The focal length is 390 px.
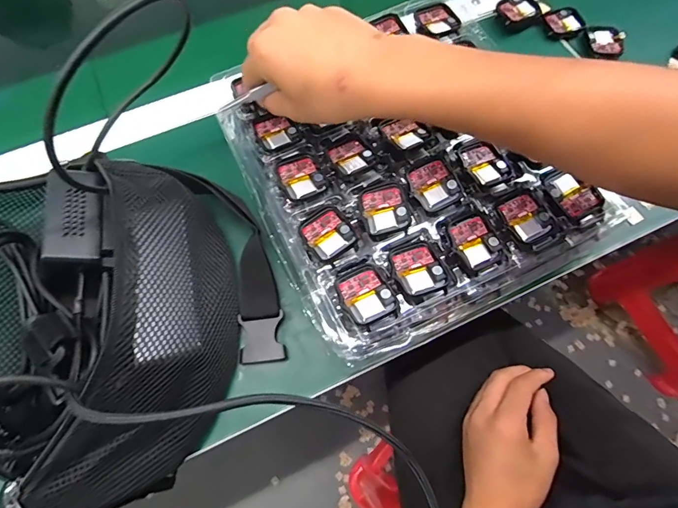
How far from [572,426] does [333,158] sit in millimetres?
377

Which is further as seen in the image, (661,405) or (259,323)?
(661,405)

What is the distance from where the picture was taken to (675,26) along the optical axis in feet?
1.523

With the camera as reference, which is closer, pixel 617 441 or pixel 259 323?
pixel 259 323

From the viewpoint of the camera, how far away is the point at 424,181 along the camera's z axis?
32.1cm

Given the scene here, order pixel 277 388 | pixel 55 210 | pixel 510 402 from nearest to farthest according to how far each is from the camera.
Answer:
pixel 55 210, pixel 277 388, pixel 510 402

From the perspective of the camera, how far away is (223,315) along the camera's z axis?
0.309 metres

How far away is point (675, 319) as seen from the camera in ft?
3.672

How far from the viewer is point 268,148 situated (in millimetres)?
336

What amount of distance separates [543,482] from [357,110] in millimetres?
354

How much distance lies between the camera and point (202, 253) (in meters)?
0.315

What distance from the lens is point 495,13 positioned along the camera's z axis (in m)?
0.453

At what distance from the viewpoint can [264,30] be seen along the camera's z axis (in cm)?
26.8

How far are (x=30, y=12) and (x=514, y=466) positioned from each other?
4.231 ft

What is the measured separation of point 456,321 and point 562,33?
0.375 m

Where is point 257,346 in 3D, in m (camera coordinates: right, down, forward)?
(-0.066, 0.075, 0.315)

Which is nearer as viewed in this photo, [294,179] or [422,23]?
[294,179]

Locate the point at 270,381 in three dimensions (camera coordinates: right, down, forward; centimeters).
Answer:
(-5.6, 10.3, 31.8)

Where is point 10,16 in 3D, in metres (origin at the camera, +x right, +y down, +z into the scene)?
(-0.773, -0.559, 0.865)

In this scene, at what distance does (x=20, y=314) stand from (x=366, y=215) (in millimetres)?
293

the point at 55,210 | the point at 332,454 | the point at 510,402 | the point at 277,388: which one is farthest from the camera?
the point at 332,454

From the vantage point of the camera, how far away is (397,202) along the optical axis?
0.313 metres

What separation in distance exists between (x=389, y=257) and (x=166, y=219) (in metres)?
0.174
